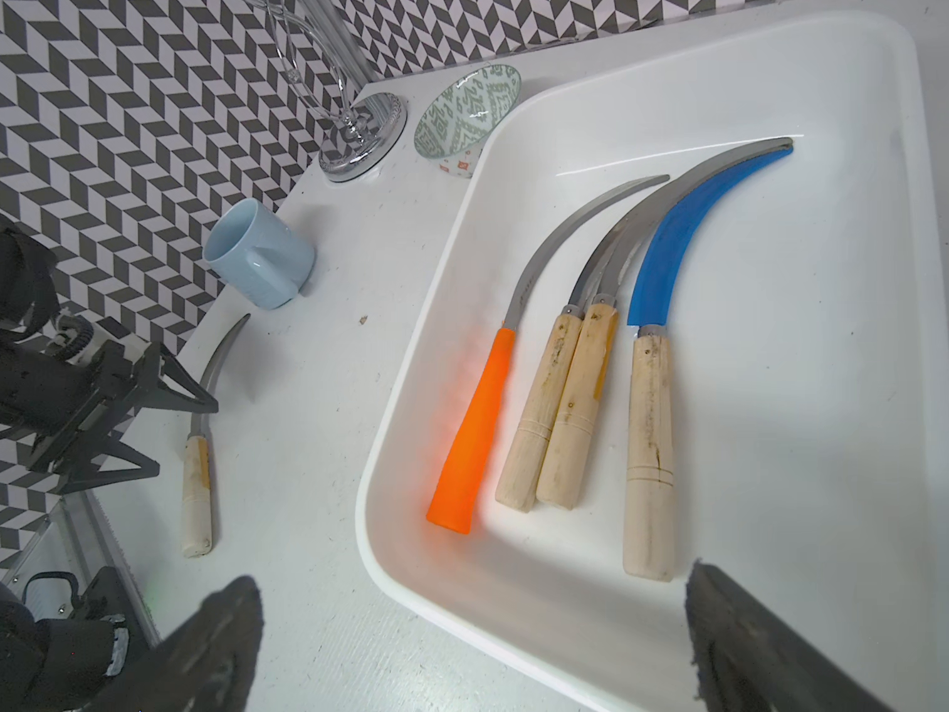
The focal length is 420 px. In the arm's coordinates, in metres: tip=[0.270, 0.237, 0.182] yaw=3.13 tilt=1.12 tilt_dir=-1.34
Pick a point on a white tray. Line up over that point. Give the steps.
White tray: at (790, 416)
Where the gripper would land: (585, 628)
Offset right in the picture ~ 0.120 m
Offset up in the picture ~ 0.087 m
Picture right, in the arm's axes = (cos(yaw), sin(yaw)) = (cos(3.13), sin(3.13)) = (-1.000, 0.012)
Picture up, in the arm's axes = (-sin(yaw), cos(yaw)) = (-0.012, -1.000)
Move = offset right * picture right + offset up * picture up = 0.120 * (-1.000, 0.012) + 0.087 * (-0.012, -1.000) = (-0.121, -0.086) m
Goal = tip + move = (0.270, 0.237) + (-0.121, -0.086) = (0.149, 0.151) m
Length of the move = sqrt((-0.121)**2 + (-0.086)**2) = 0.148 m
Lined up already (within 0.02 m)? 0.148 >= 0.02, so no
